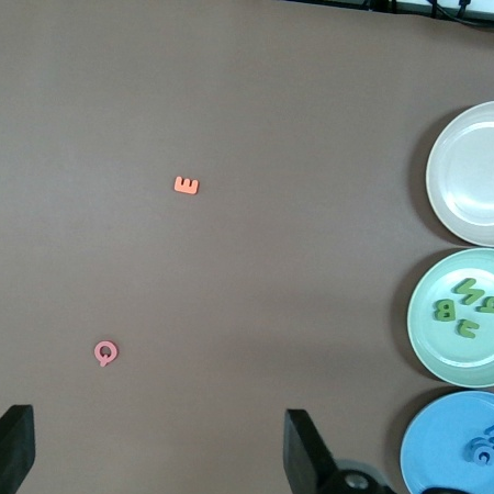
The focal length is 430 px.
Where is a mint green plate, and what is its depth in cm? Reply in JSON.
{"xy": [472, 304], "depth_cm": 60.9}
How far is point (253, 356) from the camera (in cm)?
62.9
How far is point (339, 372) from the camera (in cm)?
62.8
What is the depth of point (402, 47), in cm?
59.3
